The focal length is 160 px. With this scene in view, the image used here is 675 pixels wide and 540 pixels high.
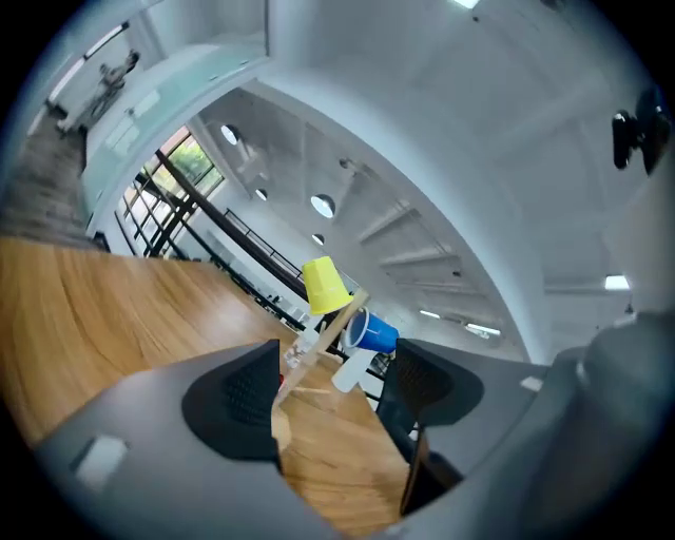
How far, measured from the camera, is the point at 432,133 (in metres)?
1.253

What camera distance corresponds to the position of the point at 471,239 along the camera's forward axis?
1249mm

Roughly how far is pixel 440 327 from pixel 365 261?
445.7cm

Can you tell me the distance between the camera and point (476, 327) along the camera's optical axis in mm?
4153

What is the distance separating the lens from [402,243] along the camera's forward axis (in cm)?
485.5

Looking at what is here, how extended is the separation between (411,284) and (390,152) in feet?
19.238

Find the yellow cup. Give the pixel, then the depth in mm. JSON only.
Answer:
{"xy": [324, 282], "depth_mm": 223}

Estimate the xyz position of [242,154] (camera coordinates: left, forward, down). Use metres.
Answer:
(2.666, 3.386, -2.995)

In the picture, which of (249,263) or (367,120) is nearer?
(367,120)

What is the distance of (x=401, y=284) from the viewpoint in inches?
278.92

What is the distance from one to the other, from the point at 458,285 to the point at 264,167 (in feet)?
22.096

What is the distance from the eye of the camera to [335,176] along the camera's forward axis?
3824 millimetres

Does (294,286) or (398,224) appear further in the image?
(398,224)

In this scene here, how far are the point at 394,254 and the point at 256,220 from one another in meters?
5.849

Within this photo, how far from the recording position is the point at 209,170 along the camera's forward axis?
13.541 feet

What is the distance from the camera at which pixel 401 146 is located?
1165 millimetres

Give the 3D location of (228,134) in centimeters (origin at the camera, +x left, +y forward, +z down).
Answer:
(233.3, 232.3, -271.9)

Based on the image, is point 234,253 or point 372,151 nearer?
point 372,151
